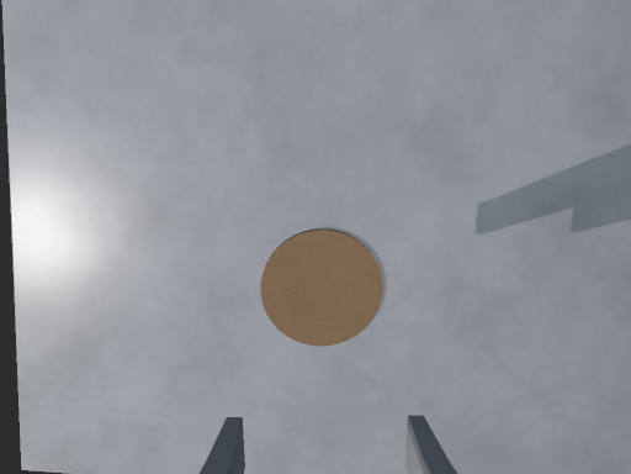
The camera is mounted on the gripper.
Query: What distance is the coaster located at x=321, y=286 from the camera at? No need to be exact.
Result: about 298 mm
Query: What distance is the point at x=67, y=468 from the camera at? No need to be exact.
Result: about 328 mm
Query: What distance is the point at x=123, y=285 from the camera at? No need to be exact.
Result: about 297 mm
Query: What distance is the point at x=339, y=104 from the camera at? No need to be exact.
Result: about 275 mm
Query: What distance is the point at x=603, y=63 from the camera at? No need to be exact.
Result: about 274 mm
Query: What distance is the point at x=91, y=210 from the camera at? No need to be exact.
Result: about 285 mm
